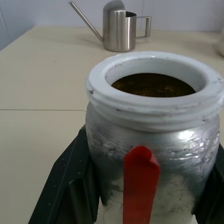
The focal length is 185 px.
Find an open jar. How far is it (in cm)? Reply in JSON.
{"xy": [153, 139], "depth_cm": 5.3}
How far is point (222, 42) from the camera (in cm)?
41.7
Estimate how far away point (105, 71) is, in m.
0.063
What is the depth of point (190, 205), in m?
0.065
